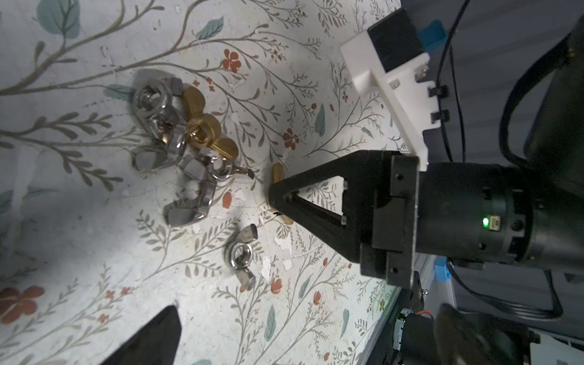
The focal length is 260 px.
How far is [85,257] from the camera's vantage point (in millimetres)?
129

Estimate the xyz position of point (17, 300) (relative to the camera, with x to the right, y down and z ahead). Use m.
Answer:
(-0.111, 0.044, 0.113)

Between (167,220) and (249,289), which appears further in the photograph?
(249,289)

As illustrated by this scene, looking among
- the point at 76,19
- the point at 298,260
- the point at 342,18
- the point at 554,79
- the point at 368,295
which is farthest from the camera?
the point at 368,295

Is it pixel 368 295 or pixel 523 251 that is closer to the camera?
pixel 523 251

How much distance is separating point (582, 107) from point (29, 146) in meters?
0.227

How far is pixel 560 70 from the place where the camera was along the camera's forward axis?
10.2 cm

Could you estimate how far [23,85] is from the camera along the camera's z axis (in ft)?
0.377

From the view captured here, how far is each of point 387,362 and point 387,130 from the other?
293mm

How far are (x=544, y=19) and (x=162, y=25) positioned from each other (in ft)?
1.735

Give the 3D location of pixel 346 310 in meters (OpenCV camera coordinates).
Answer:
(0.060, 0.130, 0.283)

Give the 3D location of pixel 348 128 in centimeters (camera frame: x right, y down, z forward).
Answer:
(6.8, -6.0, 30.1)

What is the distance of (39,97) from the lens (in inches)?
4.66

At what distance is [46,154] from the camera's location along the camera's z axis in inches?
4.71

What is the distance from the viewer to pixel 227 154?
0.171m

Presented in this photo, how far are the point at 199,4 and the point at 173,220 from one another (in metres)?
0.133

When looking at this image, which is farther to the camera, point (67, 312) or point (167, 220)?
point (167, 220)

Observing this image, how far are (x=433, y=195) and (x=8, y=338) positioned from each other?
0.203 metres

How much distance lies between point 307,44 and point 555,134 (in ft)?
0.679

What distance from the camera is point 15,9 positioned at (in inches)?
4.47

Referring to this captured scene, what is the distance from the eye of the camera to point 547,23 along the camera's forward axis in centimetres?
36.2

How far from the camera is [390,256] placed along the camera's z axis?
0.431ft

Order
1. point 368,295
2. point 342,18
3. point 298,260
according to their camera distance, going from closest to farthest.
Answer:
point 298,260, point 342,18, point 368,295
